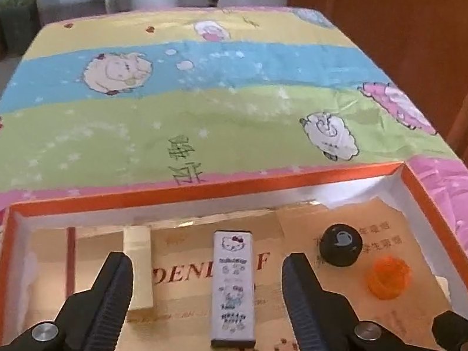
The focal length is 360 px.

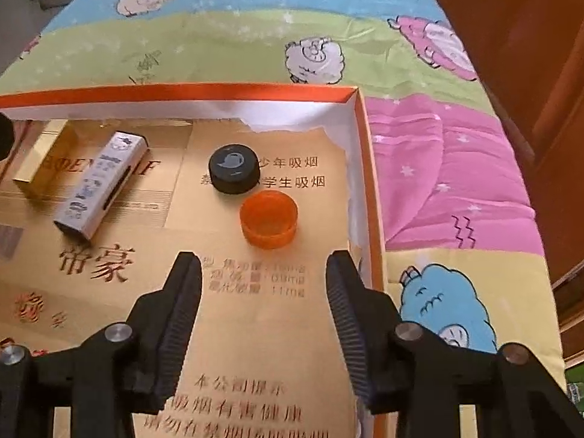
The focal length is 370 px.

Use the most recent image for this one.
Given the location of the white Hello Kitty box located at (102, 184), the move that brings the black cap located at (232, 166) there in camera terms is 3 inches left, 0 inches down and 0 inches back.
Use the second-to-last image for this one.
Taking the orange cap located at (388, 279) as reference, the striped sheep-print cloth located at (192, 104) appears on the left side in the photo.
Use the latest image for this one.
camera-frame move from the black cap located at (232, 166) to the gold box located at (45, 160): 5 inches left, 0 inches up and 0 inches forward
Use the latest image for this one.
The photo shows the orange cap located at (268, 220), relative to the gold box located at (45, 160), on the right.
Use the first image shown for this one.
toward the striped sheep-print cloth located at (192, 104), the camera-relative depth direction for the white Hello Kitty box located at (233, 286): farther
